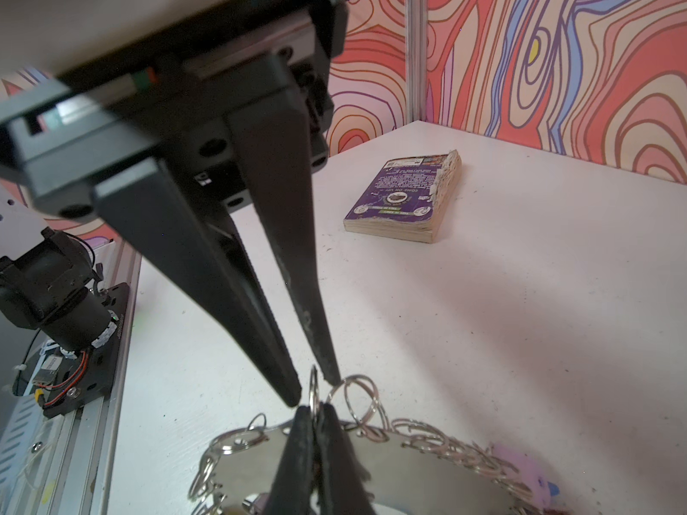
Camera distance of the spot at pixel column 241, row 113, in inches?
Around 2.7 inches.
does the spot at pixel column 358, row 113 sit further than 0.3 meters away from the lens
Yes
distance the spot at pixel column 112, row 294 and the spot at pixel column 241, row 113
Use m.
Close to 0.490 meters.
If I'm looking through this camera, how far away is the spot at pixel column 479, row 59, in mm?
Estimated at 611 millimeters.
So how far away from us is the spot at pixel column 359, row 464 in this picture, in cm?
Maybe 12.0 centimeters.
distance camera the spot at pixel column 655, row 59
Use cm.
42.1 centimeters or so.
